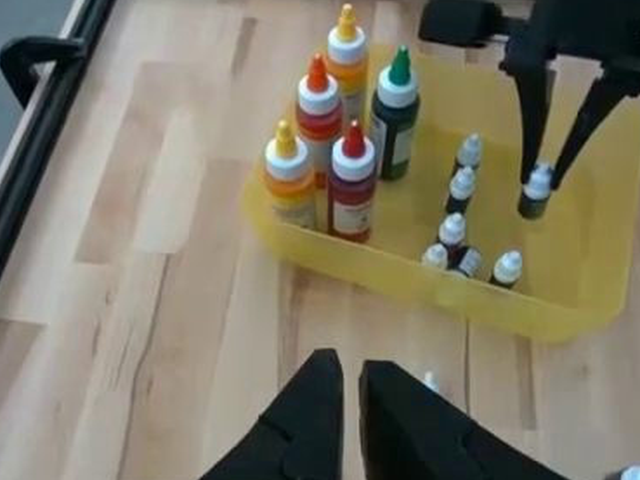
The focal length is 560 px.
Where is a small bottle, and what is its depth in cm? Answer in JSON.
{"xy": [290, 179], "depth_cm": 36.5}
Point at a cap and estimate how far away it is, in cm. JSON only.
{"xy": [510, 264], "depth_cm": 38.1}
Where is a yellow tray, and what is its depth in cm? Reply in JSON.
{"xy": [595, 227], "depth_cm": 43.5}
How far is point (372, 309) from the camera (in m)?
0.413
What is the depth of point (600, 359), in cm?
38.9
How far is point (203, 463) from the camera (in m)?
0.369
